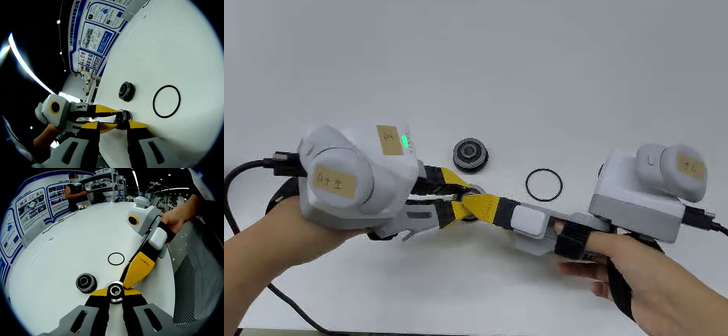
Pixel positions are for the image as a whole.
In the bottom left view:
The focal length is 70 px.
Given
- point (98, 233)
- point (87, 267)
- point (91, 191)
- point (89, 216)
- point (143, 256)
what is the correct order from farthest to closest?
1. point (91, 191)
2. point (89, 216)
3. point (98, 233)
4. point (87, 267)
5. point (143, 256)

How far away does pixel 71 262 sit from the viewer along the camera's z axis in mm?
199

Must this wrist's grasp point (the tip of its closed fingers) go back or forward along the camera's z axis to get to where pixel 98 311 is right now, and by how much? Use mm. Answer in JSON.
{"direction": "back", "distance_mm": 62}

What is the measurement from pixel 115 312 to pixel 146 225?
185 mm

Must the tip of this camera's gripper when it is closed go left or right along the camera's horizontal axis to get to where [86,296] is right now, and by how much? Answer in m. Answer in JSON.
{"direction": "left", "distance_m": 0.061}

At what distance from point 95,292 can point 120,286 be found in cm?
4.8

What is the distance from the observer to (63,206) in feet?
5.190

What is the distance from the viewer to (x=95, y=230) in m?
0.327

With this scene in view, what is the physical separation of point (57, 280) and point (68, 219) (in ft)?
2.401

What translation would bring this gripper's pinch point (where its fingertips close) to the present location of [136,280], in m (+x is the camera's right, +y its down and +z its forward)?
(0.029, -0.021, -0.020)

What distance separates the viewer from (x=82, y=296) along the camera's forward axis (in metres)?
0.127

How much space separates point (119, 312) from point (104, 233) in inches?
10.95

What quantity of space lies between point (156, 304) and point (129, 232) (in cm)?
26.3

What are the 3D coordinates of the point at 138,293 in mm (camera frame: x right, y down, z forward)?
(34, 54, 86)

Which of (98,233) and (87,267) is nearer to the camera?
(87,267)

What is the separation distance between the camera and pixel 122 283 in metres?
0.129

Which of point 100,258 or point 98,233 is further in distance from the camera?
point 98,233

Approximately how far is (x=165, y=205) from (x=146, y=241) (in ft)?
20.218

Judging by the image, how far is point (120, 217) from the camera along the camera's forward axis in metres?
0.440

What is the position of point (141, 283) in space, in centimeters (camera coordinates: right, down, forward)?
(6.0, 6.4, 14.2)

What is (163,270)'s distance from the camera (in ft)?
0.515

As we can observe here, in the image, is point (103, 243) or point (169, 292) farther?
point (103, 243)

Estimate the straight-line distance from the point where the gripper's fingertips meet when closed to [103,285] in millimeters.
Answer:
41

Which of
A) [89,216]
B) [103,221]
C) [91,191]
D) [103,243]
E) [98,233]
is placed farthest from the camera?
[91,191]

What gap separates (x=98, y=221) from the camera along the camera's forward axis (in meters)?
0.409

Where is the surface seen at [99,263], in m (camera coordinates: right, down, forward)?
(-0.036, 0.025, 0.189)

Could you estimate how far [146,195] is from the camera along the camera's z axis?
12.780 feet
